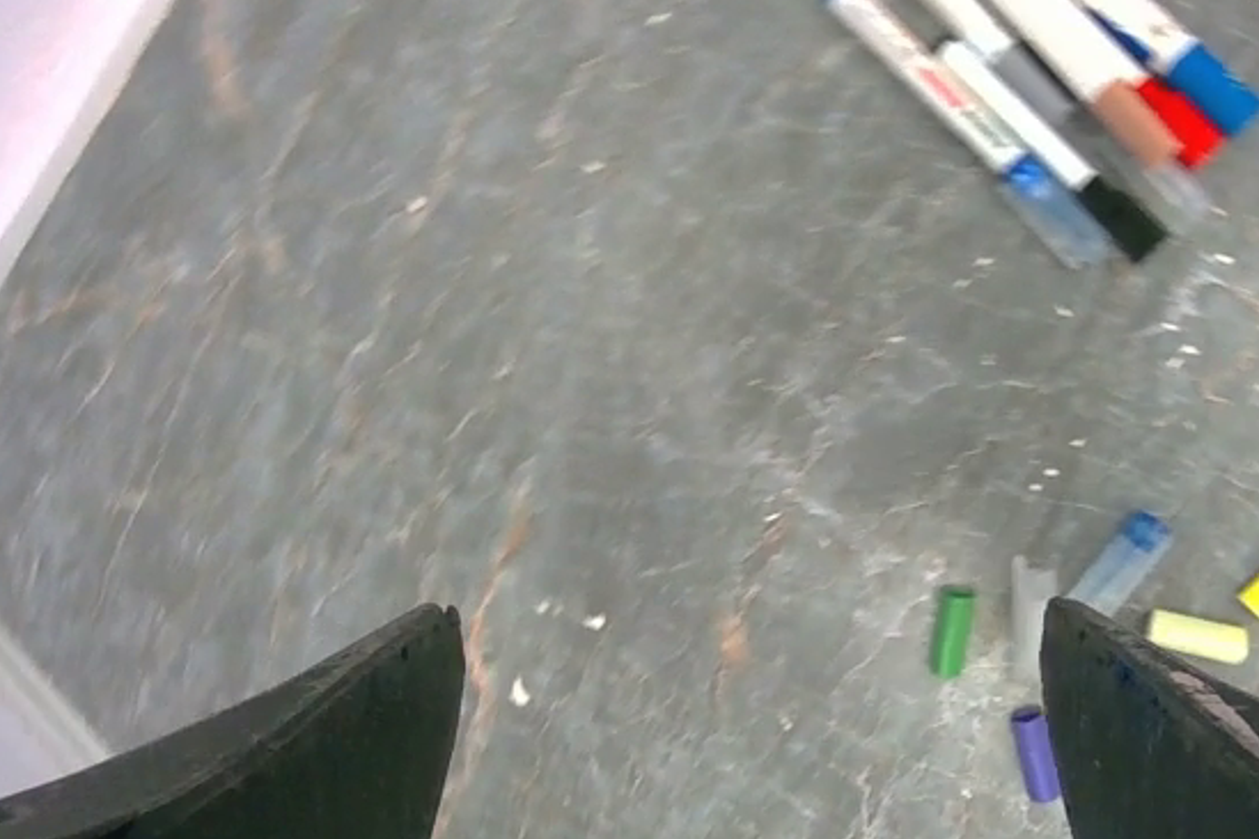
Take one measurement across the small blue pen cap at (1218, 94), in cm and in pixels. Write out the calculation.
Real size: about 2.9 cm
Opposite edges: (1180, 59), (1248, 121)
Apparent size = sqrt((1248 - 1180)^2 + (121 - 59)^2) = 92 px
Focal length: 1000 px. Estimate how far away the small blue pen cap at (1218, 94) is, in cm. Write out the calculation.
Distance = focal length * real size / apparent size = 1000 * 2.9 / 92 = 31.5 cm
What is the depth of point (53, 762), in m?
0.48
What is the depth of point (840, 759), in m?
0.38
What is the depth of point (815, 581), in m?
0.37
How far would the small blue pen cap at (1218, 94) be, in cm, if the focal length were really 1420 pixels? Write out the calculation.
Distance = focal length * real size / apparent size = 1420 * 2.9 / 92 = 44.8 cm
